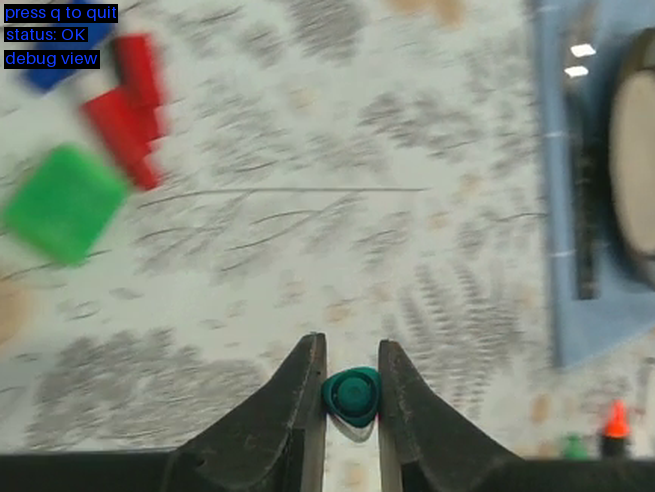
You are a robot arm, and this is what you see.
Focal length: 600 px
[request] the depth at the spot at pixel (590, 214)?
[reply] 43.2 cm
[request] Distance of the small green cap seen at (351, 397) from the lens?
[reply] 12.1 cm
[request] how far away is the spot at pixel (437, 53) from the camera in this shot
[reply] 33.1 cm
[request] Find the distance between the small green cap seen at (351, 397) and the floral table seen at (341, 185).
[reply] 16.8 cm
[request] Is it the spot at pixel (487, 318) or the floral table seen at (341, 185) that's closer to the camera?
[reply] the floral table seen at (341, 185)
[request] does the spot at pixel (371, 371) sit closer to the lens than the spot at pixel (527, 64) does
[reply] yes
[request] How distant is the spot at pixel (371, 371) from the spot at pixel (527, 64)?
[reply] 33.5 cm
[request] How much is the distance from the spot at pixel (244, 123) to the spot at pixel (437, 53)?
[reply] 14.1 cm
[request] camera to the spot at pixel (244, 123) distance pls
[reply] 24.4 cm
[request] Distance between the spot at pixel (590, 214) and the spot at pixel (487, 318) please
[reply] 14.0 cm
